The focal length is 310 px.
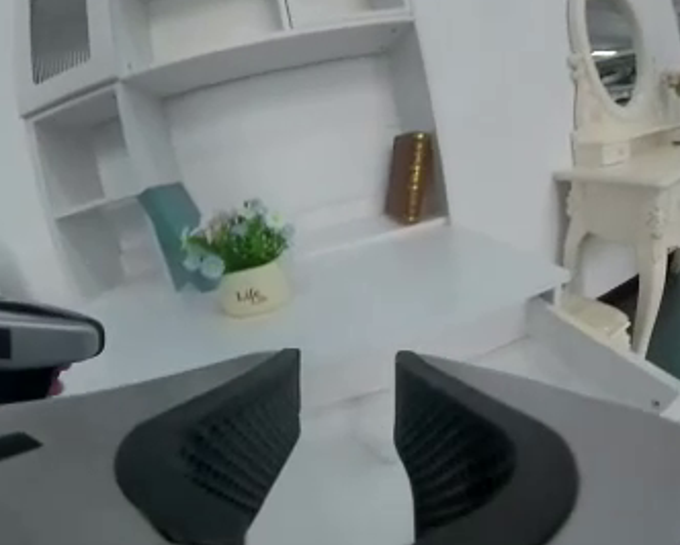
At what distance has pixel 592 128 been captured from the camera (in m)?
0.887

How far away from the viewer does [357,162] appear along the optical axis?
85.4 centimetres

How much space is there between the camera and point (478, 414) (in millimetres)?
73

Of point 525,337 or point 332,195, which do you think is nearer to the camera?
point 525,337

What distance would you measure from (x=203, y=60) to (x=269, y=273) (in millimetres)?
492

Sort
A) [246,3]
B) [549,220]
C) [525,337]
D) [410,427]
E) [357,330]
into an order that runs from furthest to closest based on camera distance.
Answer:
1. [549,220]
2. [246,3]
3. [525,337]
4. [357,330]
5. [410,427]

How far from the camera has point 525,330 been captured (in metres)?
0.479

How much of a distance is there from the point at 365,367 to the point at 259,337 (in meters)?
0.160

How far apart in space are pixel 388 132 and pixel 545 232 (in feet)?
2.389

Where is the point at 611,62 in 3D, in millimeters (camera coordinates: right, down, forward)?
(1172, -831, 852)

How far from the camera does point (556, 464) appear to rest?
5.3 cm

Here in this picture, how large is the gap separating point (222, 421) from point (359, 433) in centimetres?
38.9

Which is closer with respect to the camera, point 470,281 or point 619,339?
point 470,281

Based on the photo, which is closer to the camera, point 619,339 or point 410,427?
point 410,427

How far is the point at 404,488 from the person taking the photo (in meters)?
0.332

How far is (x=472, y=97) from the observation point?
82.3 centimetres

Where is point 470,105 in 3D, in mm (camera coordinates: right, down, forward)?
(414, -513, 832)

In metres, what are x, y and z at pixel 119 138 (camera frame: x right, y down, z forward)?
(-0.648, -0.360, 0.736)

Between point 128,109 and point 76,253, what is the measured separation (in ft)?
1.291

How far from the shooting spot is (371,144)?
84.1cm

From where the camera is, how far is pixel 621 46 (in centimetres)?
83.1

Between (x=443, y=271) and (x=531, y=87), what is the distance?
2.798ft

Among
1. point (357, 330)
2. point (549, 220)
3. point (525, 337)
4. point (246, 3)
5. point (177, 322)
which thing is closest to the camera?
point (357, 330)
